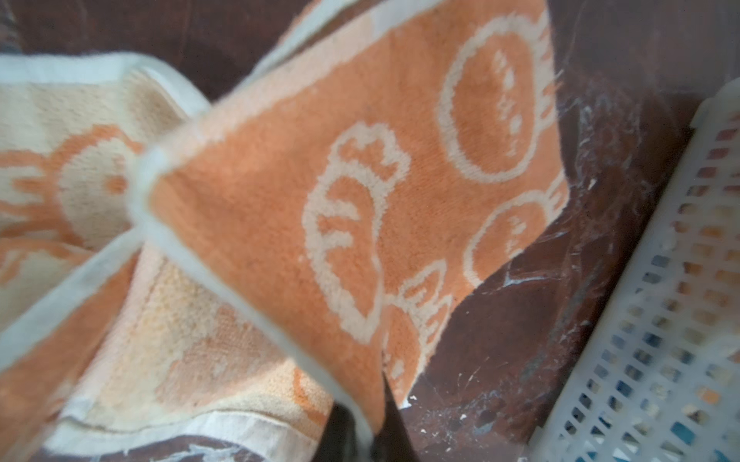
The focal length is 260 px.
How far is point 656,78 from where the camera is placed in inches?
5.96

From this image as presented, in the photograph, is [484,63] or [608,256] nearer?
[484,63]

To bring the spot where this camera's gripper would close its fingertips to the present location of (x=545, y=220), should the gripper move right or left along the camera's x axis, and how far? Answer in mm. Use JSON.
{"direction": "right", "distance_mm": 85}

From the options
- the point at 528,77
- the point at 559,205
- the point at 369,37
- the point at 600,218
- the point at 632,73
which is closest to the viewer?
the point at 369,37

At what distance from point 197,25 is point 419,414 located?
0.204 meters

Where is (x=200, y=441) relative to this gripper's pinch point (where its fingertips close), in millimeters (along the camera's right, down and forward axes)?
(-72, 40, 25)

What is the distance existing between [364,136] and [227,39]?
2.24 inches

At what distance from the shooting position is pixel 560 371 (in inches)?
7.60

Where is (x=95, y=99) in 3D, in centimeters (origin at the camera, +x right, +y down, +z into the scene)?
(-7.7, -3.6, 7.6)

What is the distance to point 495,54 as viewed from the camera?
0.282ft

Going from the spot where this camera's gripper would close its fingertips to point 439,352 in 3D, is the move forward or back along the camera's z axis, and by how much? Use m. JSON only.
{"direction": "forward", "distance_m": 0.057}

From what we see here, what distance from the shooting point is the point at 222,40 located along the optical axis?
3.44 inches

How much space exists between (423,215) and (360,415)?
0.065 m

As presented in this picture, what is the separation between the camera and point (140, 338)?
0.074 m

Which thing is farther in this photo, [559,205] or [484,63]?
[559,205]

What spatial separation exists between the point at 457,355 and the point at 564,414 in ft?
0.330

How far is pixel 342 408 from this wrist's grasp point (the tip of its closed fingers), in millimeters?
23

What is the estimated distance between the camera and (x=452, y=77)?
86 millimetres

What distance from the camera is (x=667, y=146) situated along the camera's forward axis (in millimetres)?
168

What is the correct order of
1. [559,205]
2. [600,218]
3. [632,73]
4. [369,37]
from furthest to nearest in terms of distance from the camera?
[600,218]
[632,73]
[559,205]
[369,37]

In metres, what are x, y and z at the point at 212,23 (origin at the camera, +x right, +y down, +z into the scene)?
(-0.048, -0.064, 0.085)

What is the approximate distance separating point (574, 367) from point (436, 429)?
0.358ft

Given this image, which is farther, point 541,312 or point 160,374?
point 541,312

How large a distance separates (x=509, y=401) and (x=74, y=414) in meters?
0.227

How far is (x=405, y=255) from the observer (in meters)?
0.101

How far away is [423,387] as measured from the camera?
154mm

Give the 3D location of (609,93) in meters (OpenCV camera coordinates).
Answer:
(0.137, -0.072, 0.143)
